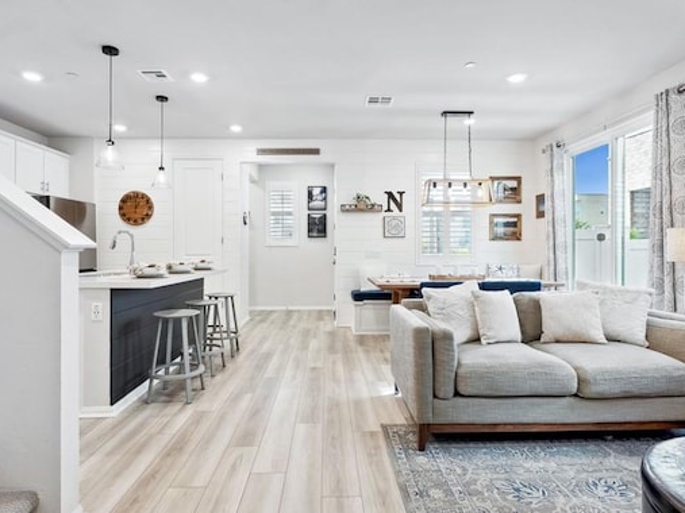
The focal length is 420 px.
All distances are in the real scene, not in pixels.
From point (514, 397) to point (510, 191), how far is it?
4.86 m

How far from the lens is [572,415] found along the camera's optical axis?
2512 mm

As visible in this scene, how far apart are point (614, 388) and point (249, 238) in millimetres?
6344

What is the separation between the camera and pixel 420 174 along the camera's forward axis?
656 cm

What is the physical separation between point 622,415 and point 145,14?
4.03m

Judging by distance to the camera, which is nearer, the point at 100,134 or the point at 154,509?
the point at 154,509

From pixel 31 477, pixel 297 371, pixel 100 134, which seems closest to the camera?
pixel 31 477

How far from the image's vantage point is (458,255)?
663 cm

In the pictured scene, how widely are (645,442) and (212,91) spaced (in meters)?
4.68

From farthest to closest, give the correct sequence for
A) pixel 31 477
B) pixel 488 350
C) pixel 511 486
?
pixel 488 350 → pixel 511 486 → pixel 31 477

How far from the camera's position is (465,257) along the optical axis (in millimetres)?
6654

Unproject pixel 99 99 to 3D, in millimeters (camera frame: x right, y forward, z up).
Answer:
(-2656, 4640, 1718)

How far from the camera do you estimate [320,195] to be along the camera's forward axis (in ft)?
27.1

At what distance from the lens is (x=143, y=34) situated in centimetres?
323

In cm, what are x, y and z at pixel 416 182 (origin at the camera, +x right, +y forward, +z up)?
(114, 656, 113)

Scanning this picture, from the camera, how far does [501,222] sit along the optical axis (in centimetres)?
669

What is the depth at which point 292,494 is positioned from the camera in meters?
2.02

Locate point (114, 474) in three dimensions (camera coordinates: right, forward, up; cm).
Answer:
(-120, 221, -114)

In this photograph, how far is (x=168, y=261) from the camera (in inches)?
253

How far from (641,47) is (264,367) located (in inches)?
173

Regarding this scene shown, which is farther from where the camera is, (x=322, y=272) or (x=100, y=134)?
(x=322, y=272)

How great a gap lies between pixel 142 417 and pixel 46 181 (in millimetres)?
4293

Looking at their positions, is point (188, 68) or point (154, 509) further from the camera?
point (188, 68)
